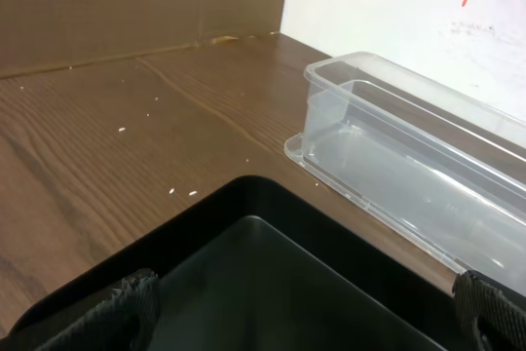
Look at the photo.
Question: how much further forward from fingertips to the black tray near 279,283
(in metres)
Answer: The black tray near 279,283: 0.108 metres.

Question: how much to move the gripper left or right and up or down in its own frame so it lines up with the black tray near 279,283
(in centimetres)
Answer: You'd move 2.1 centimetres left and 10.6 centimetres down.

